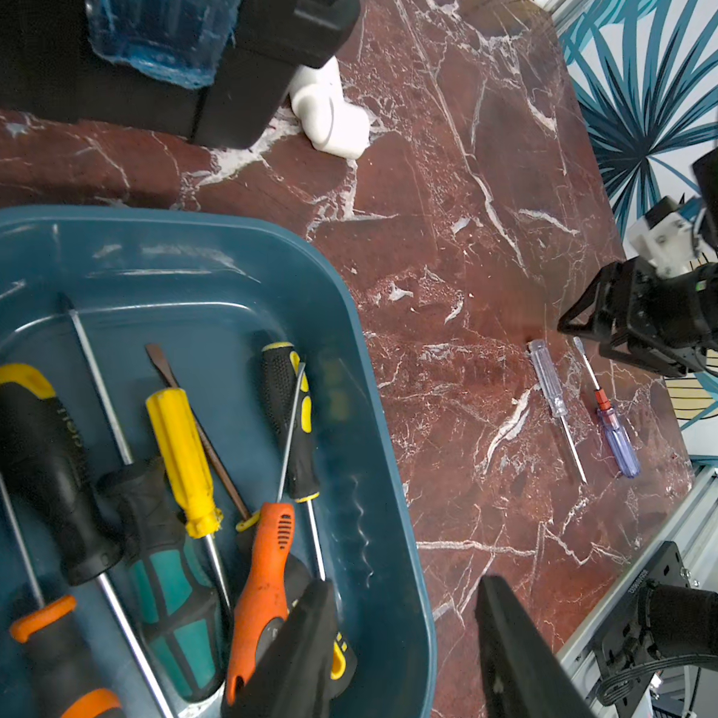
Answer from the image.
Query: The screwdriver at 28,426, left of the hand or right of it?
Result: left
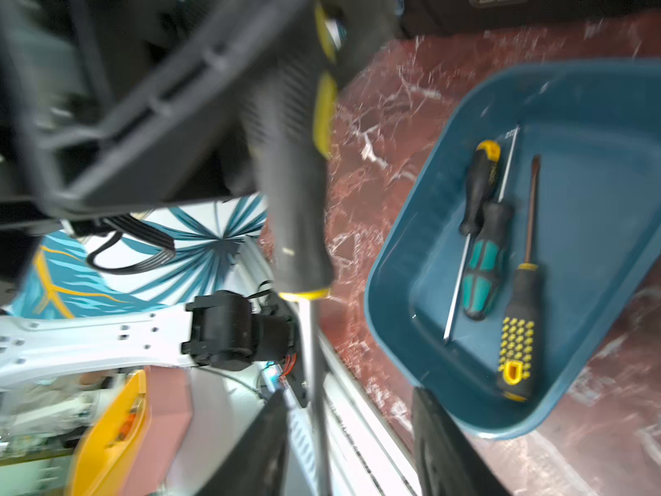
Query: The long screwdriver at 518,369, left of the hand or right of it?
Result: right
